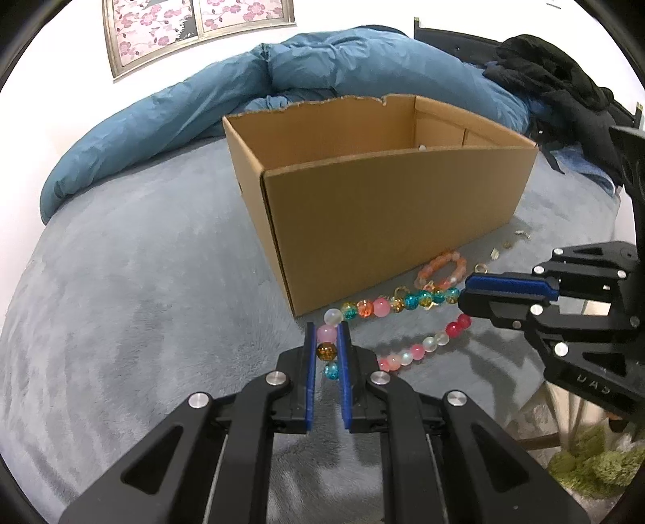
> Give the depth of the grey bedcover at (x=133, y=282) relative to the camera.
Approx. 21.6cm
> Give the depth of the spot at (x=531, y=351) relative to the camera.
Approx. 13.9cm
> Give the depth of the cardboard box at (x=386, y=209) relative to the camera.
Approx. 14.2cm
> Give the depth of the spot at (x=240, y=311) relative to the camera.
Approx. 18.8cm
> Give the depth of the spot at (x=301, y=478) relative to the camera.
Approx. 10.3cm
> Give the depth of the spot at (x=400, y=278) relative to the camera.
Approx. 20.2cm
> Estimate the distance that separates the grey bedcover at (x=133, y=282) and the spot at (x=301, y=478).
Approx. 24.9cm
> Which sits in front relative to the camera, the spot at (x=317, y=306) or the spot at (x=346, y=175)?
The spot at (x=346, y=175)
